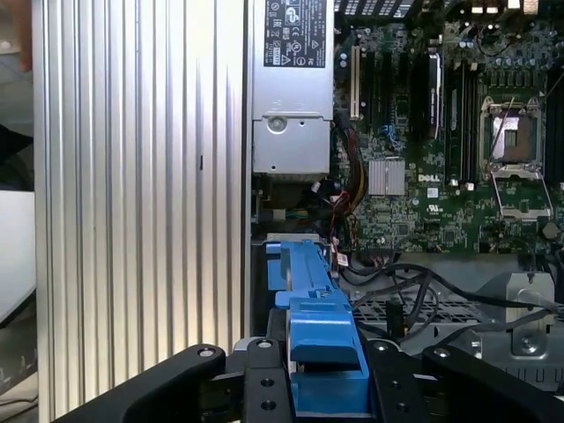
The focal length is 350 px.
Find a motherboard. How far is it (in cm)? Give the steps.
Pixel: (451, 107)
Endpoints: (449, 21), (449, 251)
Span in the image = 251 − 21 = 230 px
True span ≈ 29.0 cm
Depth = focal length × true span / span in the image = 350 × 29.0 / 230 = 44.1 cm
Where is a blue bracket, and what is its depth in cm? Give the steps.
Pixel: (323, 341)
Endpoints: (288, 334), (353, 320)
Span in the image = √((353 − 288)² + (334 − 320)²) = 66 px
True span ≈ 2.1 cm
Depth = focal length × true span / span in the image = 350 × 2.1 / 66 = 11.1 cm
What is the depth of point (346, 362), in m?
0.099
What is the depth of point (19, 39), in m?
0.562
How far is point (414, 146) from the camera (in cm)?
43.9
